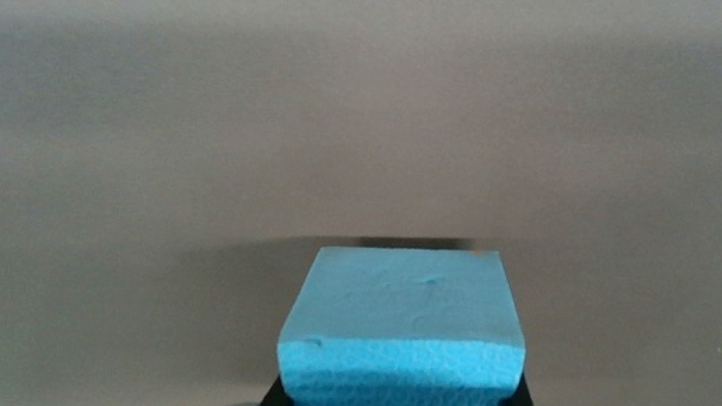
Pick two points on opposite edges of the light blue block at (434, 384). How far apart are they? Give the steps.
Physical size: about 5.5 cm
Endpoints: (284, 384), (517, 384)
Size in the image = 517 - 284 = 233 px
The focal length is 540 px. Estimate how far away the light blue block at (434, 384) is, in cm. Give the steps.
Depth = focal length * physical size / size in the image = 540 * 5.5 / 233 = 12.7 cm
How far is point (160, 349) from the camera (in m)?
0.208
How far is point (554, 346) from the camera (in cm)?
20.4
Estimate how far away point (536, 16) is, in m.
0.162
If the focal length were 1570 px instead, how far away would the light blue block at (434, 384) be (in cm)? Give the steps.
Depth = focal length * physical size / size in the image = 1570 * 5.5 / 233 = 37.1 cm
